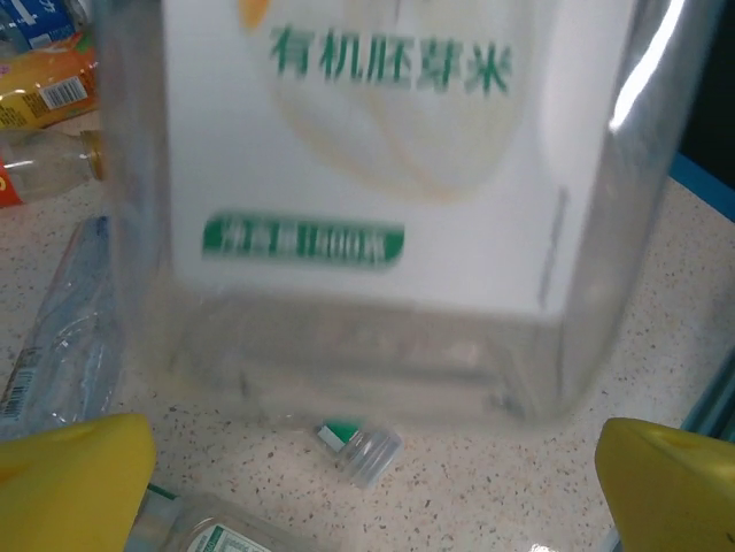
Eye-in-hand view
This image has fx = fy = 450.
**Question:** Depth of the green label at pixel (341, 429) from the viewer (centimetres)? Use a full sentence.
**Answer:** The camera is separated from the green label at pixel (341, 429) by 27.6 cm.

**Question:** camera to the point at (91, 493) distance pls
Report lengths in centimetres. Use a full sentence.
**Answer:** The depth of the point at (91, 493) is 7.5 cm.

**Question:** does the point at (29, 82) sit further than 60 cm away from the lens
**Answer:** no

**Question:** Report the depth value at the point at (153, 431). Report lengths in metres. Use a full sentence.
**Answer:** The point at (153, 431) has a depth from the camera of 0.296 m.

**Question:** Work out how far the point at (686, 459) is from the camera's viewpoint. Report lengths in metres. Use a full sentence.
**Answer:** The depth of the point at (686, 459) is 0.070 m.

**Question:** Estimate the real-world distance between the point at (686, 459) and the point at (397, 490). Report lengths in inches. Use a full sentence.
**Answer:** As the crow flies, the point at (686, 459) to the point at (397, 490) is 10.3 in.

